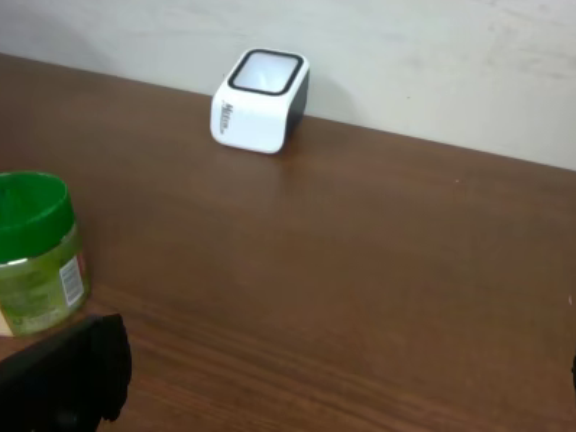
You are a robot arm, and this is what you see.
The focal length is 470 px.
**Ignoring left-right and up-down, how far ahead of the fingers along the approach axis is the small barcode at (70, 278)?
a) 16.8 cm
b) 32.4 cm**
a

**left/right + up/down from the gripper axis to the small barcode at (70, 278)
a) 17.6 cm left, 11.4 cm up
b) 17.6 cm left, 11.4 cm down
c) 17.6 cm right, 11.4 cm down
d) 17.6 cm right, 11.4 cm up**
b

